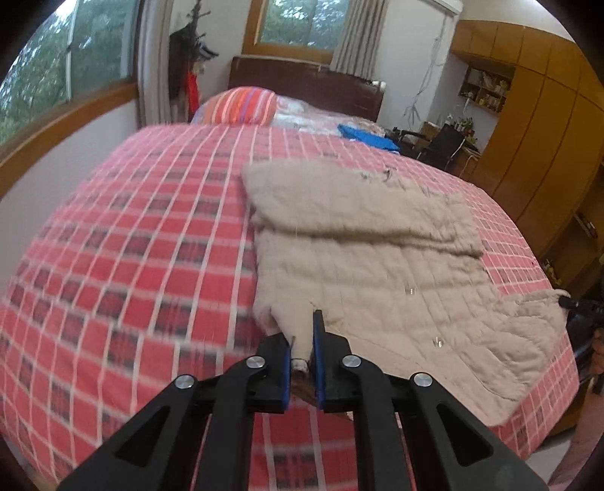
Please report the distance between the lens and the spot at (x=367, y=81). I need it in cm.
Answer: Around 195.0 cm
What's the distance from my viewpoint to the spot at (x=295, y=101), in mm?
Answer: Around 1923 mm
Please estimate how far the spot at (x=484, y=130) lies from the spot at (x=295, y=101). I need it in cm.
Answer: Around 229.7 cm
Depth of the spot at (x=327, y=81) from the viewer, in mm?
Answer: Around 1963 mm
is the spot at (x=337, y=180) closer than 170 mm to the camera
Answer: No
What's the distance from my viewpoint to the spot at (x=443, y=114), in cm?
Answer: Around 218.4 cm
